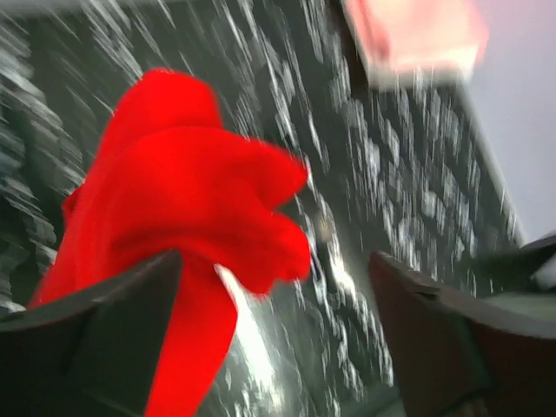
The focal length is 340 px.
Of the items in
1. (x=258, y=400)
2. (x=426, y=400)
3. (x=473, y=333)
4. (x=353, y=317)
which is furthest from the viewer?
(x=353, y=317)

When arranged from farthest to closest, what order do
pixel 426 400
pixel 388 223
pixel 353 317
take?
pixel 388 223, pixel 353 317, pixel 426 400

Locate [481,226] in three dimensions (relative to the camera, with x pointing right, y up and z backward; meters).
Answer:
(0.389, -0.028, -0.645)

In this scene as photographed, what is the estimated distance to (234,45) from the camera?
21.09 inches

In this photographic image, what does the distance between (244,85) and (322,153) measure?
0.165 metres

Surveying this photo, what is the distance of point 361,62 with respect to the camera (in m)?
0.607

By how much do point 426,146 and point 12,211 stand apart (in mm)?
653

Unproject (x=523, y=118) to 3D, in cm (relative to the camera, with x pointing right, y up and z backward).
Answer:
(46.8, 17.9, -64.2)

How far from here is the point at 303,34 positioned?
1.893 ft

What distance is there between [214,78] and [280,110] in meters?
0.113

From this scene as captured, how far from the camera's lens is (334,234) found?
549 millimetres

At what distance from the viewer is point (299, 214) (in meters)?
0.534

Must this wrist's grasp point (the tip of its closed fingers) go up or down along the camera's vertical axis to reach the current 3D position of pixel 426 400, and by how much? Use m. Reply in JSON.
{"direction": "down", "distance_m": 0.032}

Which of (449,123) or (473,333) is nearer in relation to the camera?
(473,333)

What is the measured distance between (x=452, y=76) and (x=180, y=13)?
1.712 ft

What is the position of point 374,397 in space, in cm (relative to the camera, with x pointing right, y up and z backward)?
(15.3, -29.7, -53.7)

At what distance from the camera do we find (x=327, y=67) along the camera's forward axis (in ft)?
1.913

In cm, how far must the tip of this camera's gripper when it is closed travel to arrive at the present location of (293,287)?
38.1

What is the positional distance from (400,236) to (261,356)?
305mm

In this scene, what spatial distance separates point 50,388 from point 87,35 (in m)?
0.542

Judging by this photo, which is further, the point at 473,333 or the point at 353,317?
the point at 353,317

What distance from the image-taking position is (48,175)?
435 millimetres

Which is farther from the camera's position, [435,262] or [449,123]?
[449,123]

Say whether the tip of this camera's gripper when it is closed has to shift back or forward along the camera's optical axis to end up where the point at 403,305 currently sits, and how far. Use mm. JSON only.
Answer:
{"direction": "back", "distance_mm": 41}

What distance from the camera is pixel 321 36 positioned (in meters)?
0.587

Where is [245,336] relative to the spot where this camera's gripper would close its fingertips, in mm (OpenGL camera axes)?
(-47, -161, -337)

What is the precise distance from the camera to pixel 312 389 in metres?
0.507
